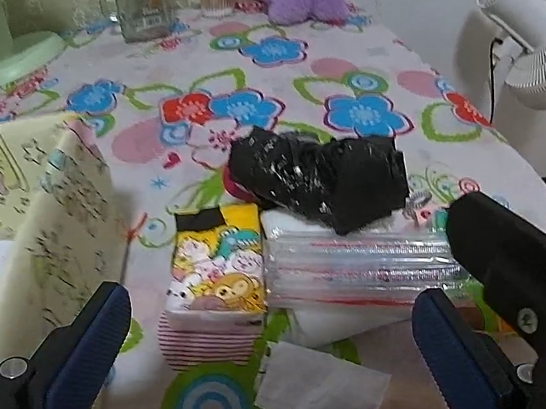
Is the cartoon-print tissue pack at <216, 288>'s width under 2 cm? No
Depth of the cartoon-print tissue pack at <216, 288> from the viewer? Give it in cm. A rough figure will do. 20 cm
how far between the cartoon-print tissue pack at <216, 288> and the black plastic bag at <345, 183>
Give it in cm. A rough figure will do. 9 cm
